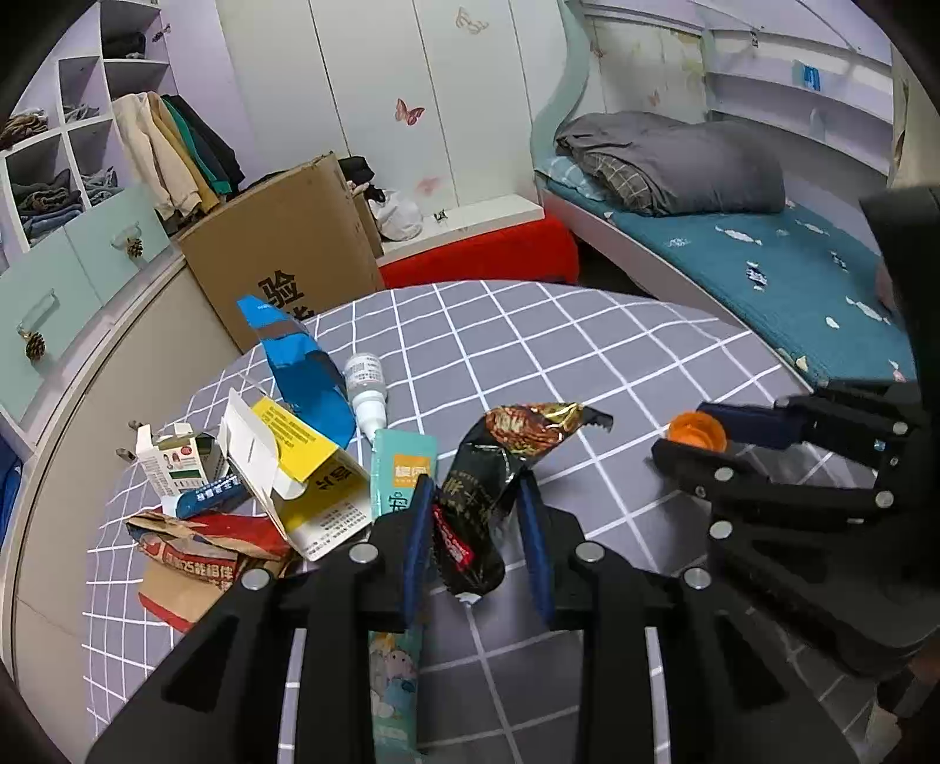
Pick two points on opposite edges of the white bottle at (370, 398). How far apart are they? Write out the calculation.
Actual size ≈ 2.2 cm
Edge pixels: (350, 403), (386, 395)
Size in the image = sqrt((386 - 350)^2 + (403 - 395)^2) = 37 px
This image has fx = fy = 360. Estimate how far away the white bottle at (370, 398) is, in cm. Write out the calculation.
Distance from the camera = focal length * actual size / size in the image = 360 * 2.2 / 37 = 21.4 cm
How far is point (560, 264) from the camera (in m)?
1.409
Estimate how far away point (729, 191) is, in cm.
90.7
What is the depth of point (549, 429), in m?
0.121
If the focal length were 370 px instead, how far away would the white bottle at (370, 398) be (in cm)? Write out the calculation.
Distance from the camera = focal length * actual size / size in the image = 370 * 2.2 / 37 = 22.0 cm
